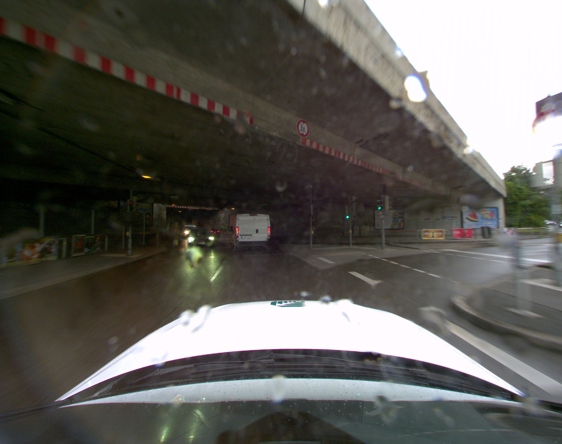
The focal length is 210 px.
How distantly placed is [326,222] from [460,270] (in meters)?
25.2

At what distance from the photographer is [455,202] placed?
24.4m

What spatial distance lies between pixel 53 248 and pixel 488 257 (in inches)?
658

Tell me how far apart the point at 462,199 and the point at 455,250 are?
1608cm

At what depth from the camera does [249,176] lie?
12435mm

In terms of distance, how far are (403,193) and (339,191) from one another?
17.7 feet

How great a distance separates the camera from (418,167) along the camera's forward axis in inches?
514

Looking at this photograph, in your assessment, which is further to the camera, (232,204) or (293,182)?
(232,204)

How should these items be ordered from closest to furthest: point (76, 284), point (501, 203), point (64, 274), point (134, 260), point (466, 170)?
point (76, 284) → point (64, 274) → point (134, 260) → point (466, 170) → point (501, 203)

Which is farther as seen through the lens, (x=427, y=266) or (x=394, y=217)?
(x=394, y=217)

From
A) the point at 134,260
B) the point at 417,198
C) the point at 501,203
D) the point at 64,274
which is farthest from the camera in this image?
the point at 501,203

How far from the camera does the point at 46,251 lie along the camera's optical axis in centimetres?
764

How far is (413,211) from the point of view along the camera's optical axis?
2835 cm

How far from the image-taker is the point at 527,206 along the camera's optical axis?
29422 millimetres

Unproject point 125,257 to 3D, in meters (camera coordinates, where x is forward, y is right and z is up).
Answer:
(9.86, -7.50, -1.72)

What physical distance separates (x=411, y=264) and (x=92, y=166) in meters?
15.3

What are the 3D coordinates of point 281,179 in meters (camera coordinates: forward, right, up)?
(13.17, -0.23, 2.54)

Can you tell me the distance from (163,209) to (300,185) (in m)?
25.6

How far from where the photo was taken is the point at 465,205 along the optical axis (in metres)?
26.8

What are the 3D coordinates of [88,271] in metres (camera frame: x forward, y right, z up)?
(6.89, -6.44, -1.65)

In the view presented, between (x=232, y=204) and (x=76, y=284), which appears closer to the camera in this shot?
(x=76, y=284)

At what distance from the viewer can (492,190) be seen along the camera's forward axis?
22346 mm

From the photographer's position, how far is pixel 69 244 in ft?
29.6
